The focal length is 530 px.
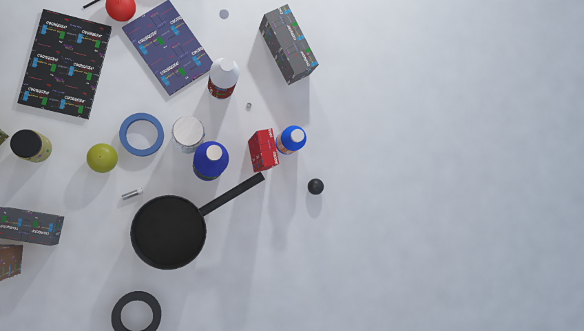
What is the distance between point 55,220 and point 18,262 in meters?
0.14

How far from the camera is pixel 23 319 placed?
1216mm

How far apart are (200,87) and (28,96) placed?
1.319 ft

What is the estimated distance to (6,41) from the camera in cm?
126.2

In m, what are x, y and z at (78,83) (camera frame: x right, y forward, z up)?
(-0.516, 1.274, 0.199)

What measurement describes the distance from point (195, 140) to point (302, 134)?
0.817ft

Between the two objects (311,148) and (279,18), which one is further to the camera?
(311,148)

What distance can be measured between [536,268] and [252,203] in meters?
0.82

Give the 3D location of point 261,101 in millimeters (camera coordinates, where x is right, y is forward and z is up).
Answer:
(-80, 1372, 167)

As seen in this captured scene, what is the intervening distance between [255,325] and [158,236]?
0.33 meters

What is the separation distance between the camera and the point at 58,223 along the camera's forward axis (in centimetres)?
120.8

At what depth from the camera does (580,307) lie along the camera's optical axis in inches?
59.11

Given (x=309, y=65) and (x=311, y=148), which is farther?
(x=311, y=148)

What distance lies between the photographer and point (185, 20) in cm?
135.1

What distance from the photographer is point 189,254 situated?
1.30 metres

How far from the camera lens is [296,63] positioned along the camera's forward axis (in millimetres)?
1293

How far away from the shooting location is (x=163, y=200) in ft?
4.26

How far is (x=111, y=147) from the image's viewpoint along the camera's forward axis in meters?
1.24

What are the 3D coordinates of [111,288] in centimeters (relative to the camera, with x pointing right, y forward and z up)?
(-43.1, 125.9, -29.3)

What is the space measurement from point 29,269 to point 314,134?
29.97 inches
